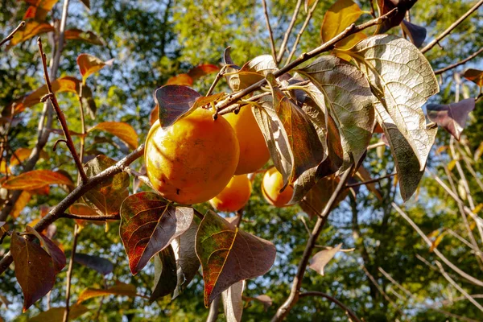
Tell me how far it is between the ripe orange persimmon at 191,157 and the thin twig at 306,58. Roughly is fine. about 11 centimetres
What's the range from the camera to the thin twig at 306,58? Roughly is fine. about 51 centimetres
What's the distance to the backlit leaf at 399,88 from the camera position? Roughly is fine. about 50 centimetres
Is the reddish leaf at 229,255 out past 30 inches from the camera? no
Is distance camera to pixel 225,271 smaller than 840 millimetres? yes
